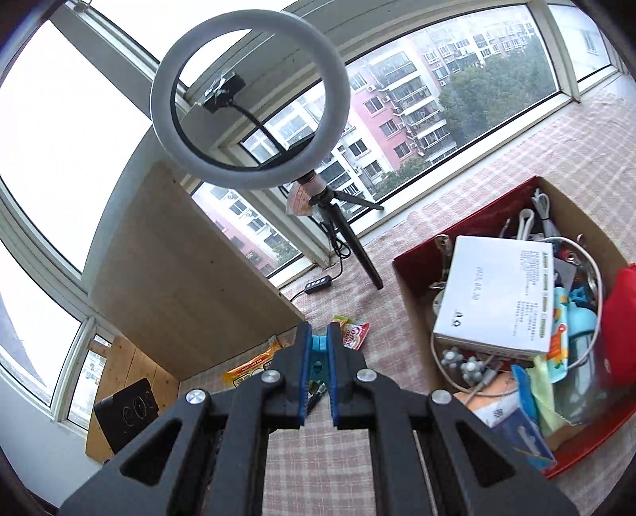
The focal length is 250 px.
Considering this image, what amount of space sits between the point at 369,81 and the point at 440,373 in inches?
18.46

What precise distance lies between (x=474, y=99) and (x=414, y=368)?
543 mm

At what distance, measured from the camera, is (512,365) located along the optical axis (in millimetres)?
161

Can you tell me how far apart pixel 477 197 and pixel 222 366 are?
0.68 metres

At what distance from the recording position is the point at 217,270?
41.6 centimetres

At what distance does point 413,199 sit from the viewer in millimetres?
466

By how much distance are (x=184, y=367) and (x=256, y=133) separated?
0.65m

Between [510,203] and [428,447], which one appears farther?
[510,203]

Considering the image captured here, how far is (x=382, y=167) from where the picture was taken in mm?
468

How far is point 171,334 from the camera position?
520mm

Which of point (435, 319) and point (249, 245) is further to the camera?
point (249, 245)

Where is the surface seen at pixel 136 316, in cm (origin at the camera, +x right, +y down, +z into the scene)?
(-47.9, 13.7, 50.0)

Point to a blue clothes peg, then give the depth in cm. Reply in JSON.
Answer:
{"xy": [319, 357], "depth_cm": 11.4}

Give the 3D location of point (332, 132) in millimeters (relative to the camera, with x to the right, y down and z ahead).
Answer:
(17, -157, 260)

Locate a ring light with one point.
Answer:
[251, 107]

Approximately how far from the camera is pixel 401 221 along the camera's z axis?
1.527 ft

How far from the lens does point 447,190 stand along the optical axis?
1.409 ft

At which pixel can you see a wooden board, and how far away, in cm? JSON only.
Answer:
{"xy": [179, 278], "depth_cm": 42.9}

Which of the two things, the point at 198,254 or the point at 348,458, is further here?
the point at 198,254

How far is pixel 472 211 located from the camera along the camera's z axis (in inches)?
14.30
